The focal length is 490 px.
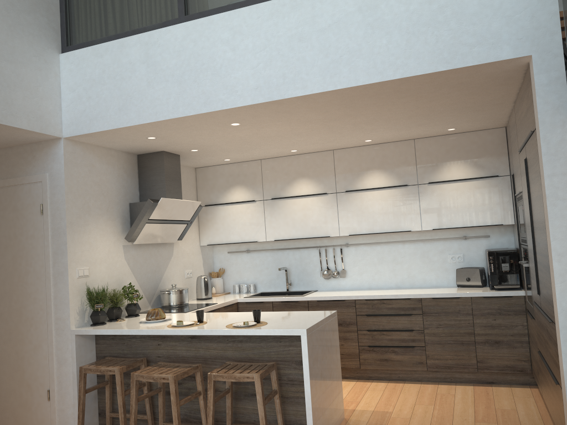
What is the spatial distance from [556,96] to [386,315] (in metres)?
2.70

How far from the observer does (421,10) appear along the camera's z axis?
3031mm

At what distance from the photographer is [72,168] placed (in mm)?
4082

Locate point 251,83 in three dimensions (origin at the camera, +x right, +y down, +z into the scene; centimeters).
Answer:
(-23, -90, 343)

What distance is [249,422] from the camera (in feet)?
11.8

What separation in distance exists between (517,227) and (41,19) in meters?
4.39

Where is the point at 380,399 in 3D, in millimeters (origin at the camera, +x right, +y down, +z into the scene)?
(845, 1639, 4293)

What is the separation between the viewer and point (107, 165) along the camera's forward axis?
176 inches

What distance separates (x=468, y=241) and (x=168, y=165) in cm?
317

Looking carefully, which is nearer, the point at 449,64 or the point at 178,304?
the point at 449,64

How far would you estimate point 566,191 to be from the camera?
2.72 meters

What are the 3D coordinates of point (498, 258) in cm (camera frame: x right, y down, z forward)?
(202, 43, 460)

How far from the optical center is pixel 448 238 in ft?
16.9

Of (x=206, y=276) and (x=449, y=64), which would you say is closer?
(x=449, y=64)

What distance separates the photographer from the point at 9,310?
415 centimetres

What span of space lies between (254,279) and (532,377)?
3093 mm

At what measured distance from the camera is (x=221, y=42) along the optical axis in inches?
139

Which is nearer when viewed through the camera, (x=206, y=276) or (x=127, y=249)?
(x=127, y=249)

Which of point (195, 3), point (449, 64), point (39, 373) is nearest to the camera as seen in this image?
point (449, 64)

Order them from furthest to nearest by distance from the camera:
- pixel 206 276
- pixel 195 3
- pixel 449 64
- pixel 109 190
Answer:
pixel 206 276, pixel 109 190, pixel 195 3, pixel 449 64

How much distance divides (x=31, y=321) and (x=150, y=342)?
1050 millimetres

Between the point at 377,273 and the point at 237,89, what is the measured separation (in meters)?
2.87

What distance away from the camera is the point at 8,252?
13.7 ft
